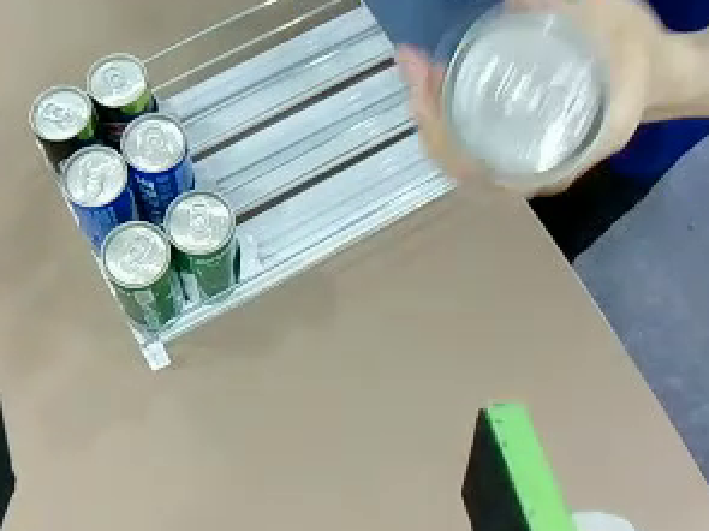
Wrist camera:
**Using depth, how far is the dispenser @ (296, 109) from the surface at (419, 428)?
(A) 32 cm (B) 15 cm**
A

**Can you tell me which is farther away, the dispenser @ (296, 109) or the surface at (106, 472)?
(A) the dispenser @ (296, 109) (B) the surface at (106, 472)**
A

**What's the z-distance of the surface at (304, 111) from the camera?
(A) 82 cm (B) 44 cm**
A

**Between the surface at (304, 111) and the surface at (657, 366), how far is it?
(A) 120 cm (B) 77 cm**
A

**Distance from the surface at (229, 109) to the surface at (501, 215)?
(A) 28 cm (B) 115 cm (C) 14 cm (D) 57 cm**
A

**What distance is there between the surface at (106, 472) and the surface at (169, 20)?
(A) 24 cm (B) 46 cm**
B

